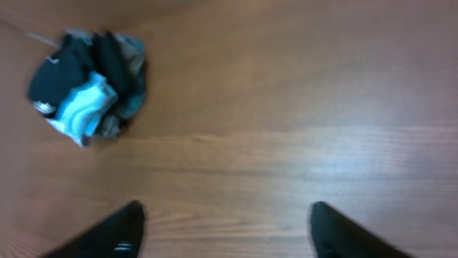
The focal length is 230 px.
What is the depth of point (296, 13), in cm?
47.5
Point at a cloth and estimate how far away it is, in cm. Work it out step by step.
Location: (88, 102)
Edges: (69, 94), (100, 119)
Size in the image = √((100 − 69)² + (119 − 94)²) = 40 px
Real size ≈ 8.5 cm
Depth = focal length × real size / size in the image = 230 × 8.5 / 40 = 48.9 cm
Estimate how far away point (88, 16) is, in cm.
70.1
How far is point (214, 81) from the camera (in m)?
0.528
